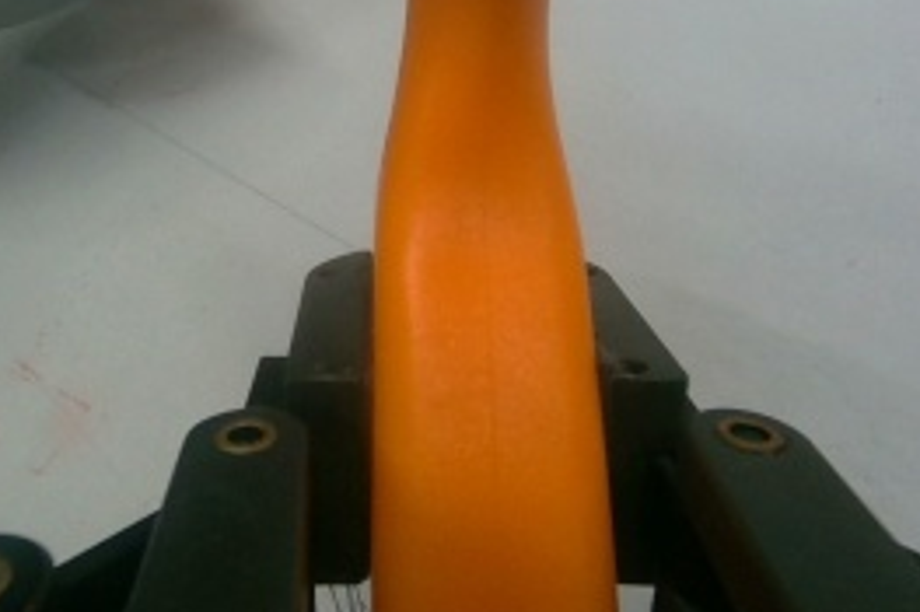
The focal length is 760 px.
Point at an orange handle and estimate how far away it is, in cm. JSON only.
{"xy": [494, 571], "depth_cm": 6.7}
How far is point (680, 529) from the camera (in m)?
0.07
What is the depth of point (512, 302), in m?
0.08
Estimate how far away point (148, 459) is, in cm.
20.7
